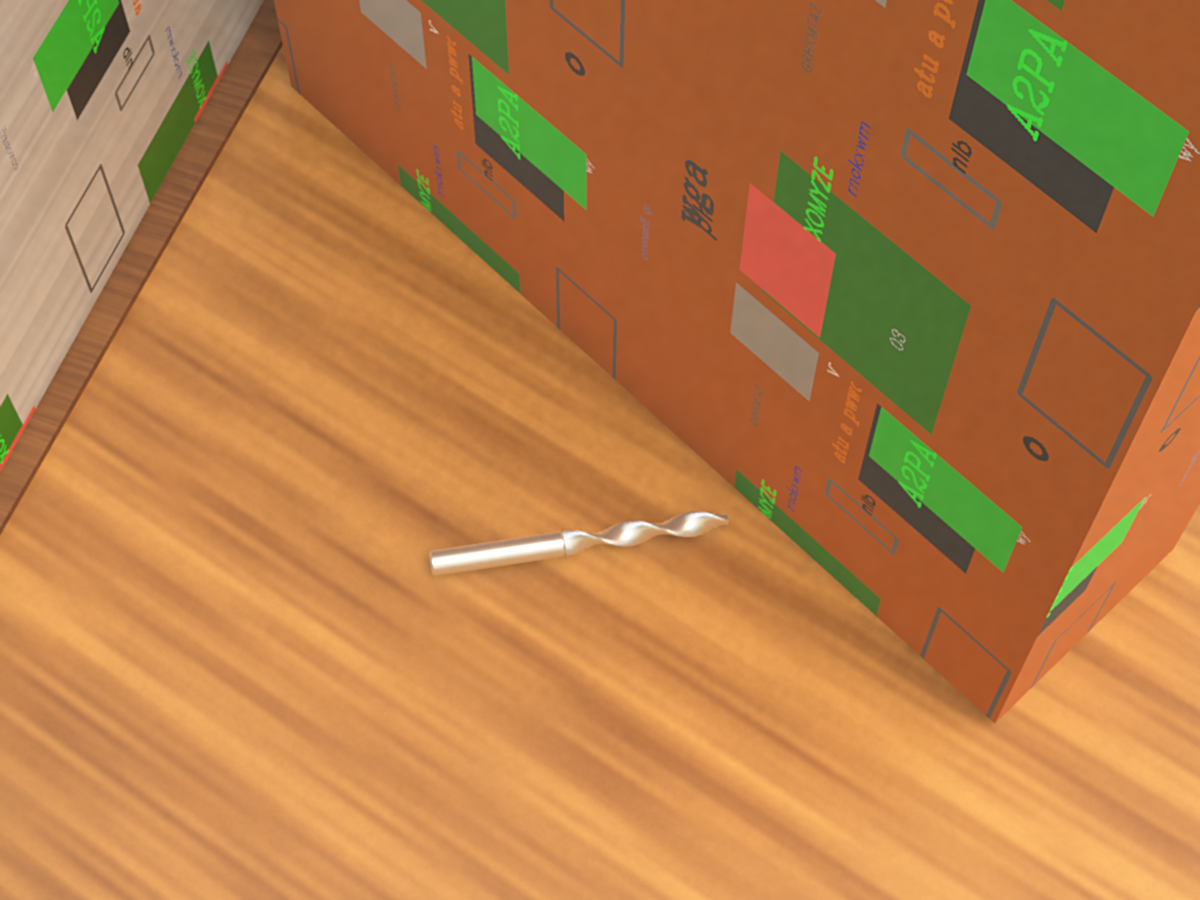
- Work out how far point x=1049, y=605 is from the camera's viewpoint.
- 33.0 cm
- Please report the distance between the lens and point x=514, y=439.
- 40.5 cm
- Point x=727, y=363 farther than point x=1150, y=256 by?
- 11.4 cm
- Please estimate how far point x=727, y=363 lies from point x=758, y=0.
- 9.5 cm
